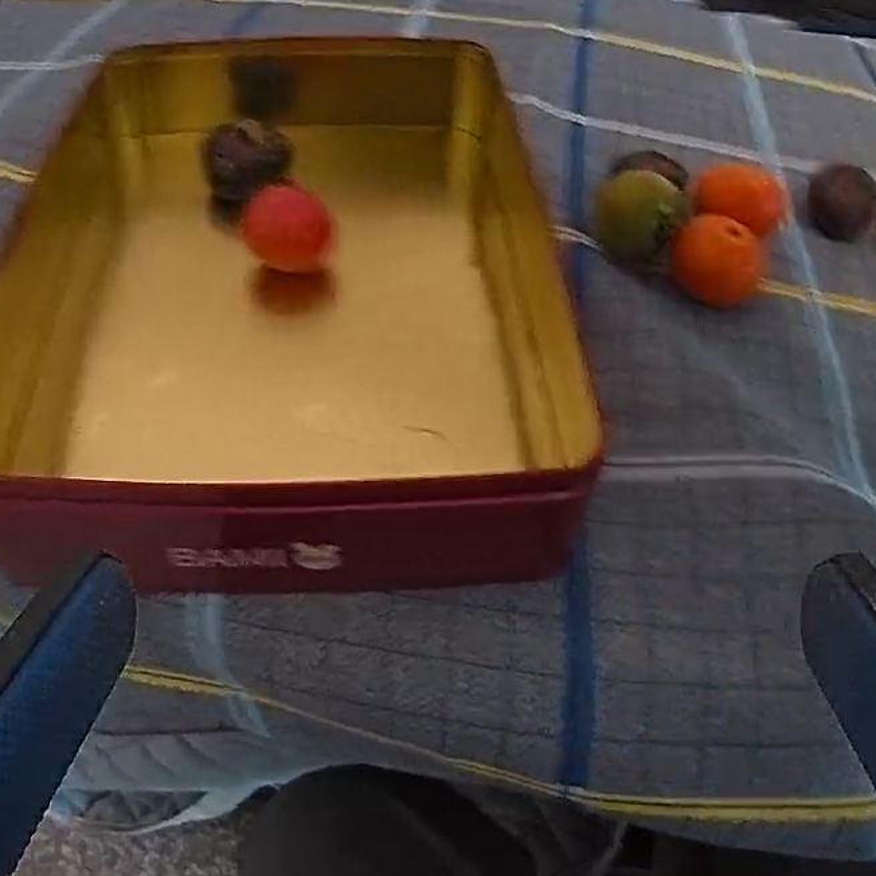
Input: Let's figure out how wide the red fruit @ column 285, row 225 is. (Unit: mm) Number only.
Output: 34
Input: Guess how far the red fruit @ column 285, row 225 is from the lens. (Unit: mm) Number only.
Output: 290
Input: Give me the depth of the wrinkled dark brown fruit @ column 845, row 194. (Unit: mm) Number only.
Output: 351
Input: How wide should I open the fingers to get around the small orange @ column 718, row 261? (Unit: mm) Number only.
Output: 37
Input: Give me the depth of the tray @ column 188, row 413. (Unit: mm) Number only.
Output: 254
Input: Give me the range from the camera to the small orange @ column 718, row 261. (Unit: mm) Number only.
Output: 301
